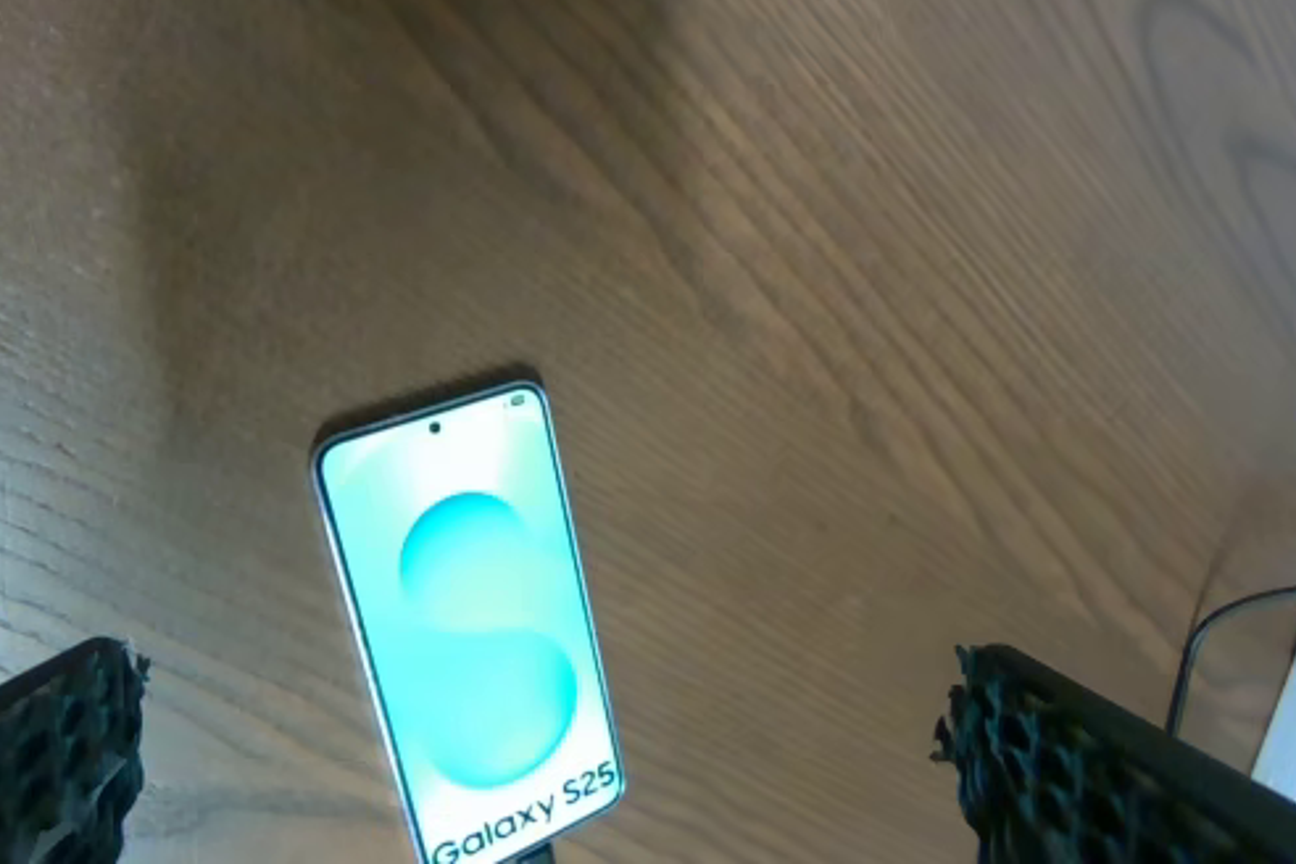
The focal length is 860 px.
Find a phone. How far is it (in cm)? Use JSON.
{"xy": [443, 504], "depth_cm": 24.3}
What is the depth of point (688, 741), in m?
0.303
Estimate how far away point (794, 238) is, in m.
0.302
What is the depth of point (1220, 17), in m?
0.410
